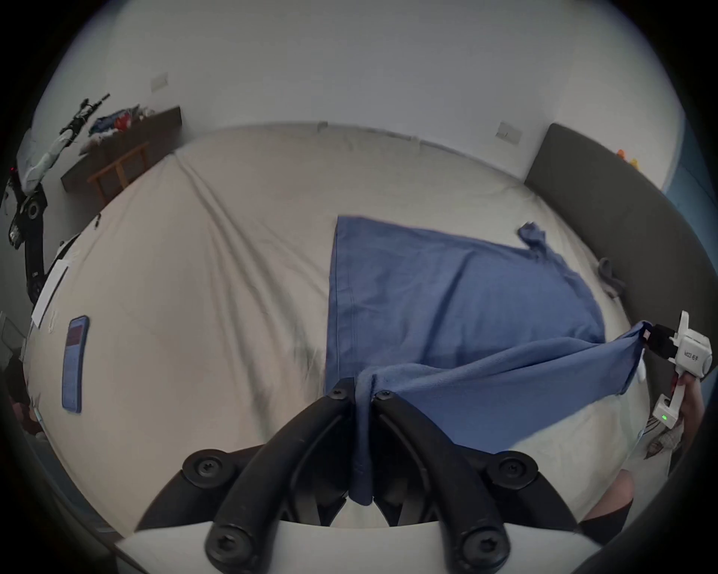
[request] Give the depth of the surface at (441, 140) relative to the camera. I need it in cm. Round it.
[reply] Roughly 95 cm
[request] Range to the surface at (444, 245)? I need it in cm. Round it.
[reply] Roughly 36 cm
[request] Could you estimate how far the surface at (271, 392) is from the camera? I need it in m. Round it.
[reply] Roughly 0.18 m
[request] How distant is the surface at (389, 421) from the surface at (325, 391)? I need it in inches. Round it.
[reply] Roughly 5 in
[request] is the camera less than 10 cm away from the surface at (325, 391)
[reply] No
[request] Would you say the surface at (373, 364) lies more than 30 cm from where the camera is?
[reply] No
